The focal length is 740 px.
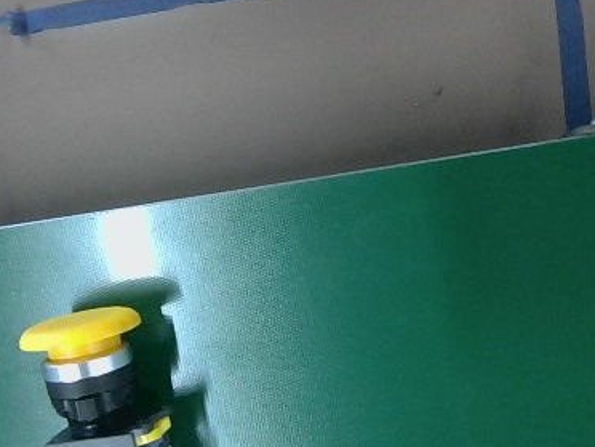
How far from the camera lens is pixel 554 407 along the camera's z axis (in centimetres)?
24.1

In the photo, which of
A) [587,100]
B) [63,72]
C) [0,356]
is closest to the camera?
[0,356]

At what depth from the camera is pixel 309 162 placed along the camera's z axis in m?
0.324

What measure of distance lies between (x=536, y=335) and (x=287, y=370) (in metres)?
0.086

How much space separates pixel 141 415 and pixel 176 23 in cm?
17.1

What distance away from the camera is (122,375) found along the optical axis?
0.830 feet

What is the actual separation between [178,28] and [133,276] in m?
0.122

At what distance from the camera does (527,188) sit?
0.791 feet

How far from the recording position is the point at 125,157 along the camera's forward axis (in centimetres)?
33.9

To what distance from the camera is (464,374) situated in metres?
0.247

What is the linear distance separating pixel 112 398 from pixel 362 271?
95 mm

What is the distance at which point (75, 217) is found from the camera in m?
0.271

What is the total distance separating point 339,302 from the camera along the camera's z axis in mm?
255

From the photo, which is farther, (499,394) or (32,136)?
(32,136)

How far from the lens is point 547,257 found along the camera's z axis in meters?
0.241

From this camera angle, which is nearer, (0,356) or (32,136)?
(0,356)

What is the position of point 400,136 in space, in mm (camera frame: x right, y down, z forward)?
(44, -36, 317)

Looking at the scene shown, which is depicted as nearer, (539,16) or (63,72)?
(539,16)

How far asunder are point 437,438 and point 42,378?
146mm

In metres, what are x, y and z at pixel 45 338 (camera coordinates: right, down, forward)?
(-0.083, 0.038, 0.247)

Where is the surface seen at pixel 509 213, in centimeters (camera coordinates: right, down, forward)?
(7.0, -0.3, 24.3)

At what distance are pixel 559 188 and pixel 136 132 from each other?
187mm

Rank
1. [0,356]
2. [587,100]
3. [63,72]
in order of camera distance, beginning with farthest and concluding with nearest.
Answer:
[63,72], [587,100], [0,356]
